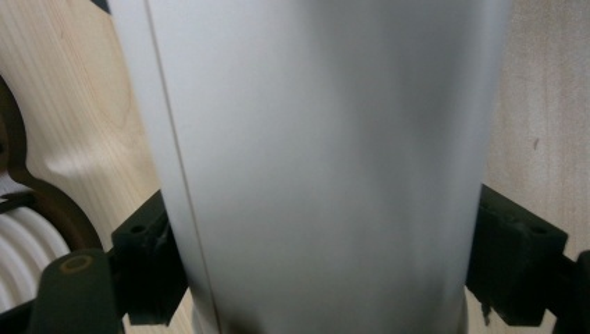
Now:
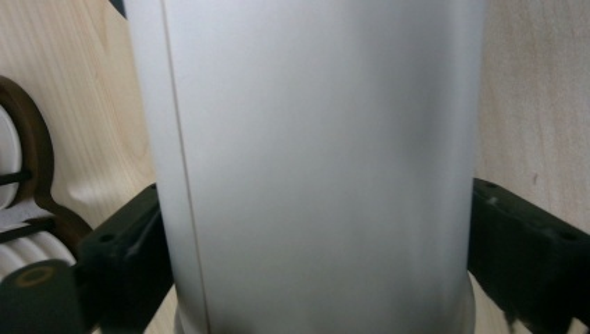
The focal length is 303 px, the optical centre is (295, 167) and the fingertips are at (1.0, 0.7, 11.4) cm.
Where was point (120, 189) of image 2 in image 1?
[102, 162]
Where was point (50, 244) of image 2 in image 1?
[33, 220]
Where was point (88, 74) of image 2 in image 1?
[52, 33]
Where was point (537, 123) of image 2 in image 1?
[544, 84]
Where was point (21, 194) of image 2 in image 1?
out of view
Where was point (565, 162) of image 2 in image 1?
[569, 125]
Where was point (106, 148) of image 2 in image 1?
[82, 116]
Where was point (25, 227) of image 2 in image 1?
[2, 203]
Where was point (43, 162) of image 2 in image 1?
[13, 133]
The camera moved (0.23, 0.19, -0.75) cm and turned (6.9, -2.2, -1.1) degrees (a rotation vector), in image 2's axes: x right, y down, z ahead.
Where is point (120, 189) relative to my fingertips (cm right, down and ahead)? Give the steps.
In image 1: (102, 162)
Lens distortion: small
Without the rotation = (102, 162) rotated by (-6.9, 2.2, 1.1) degrees = (117, 195)
Parallax in y = 195 - 189 = 6 px, too small to triangulate
Estimated depth ≈ 19.5 cm
Right of the camera ≈ -11.4 cm
Down from the camera ≈ 1.5 cm
From the fingertips = (right, down, depth) - fingertips = (-11.4, 1.5, 19.5) - (1.0, 0.7, 11.4) = (-12.4, 0.8, 8.1) cm
Would closing now pinch that exact spot? no
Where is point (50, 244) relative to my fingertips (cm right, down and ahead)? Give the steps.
In image 1: (33, 220)
Lens distortion: small
Without the rotation = (33, 220) rotated by (-6.9, 2.2, 1.1) degrees = (45, 251)
Parallax in y = 251 - 244 = 7 px, too small to triangulate
Estimated depth ≈ 19.3 cm
Right of the camera ≈ -15.8 cm
Down from the camera ≈ 5.0 cm
From the fingertips = (right, down, depth) - fingertips = (-15.8, 5.0, 19.3) - (1.0, 0.7, 11.4) = (-16.8, 4.3, 7.9) cm
Would closing now pinch that exact spot? no
